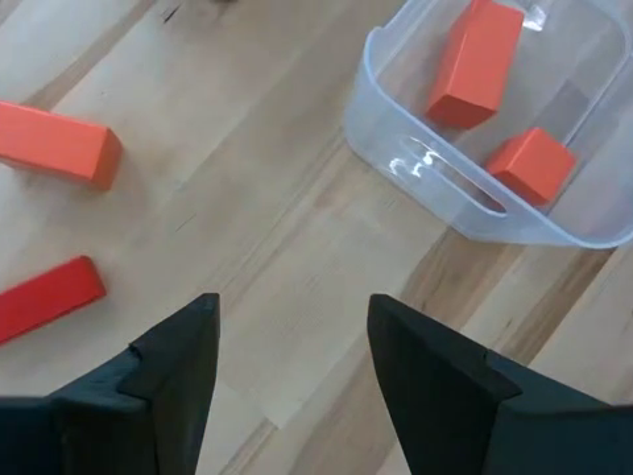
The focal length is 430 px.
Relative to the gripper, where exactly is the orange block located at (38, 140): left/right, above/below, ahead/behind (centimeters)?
12.7 centimetres to the left / 2.9 centimetres up / 12.8 centimetres forward.

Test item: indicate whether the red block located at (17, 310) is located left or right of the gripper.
Left.

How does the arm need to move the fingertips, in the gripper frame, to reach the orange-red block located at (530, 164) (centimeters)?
13.2 centimetres to the right / 1.7 centimetres up / 13.0 centimetres forward.

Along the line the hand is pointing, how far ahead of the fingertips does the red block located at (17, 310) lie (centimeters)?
10.2 centimetres.

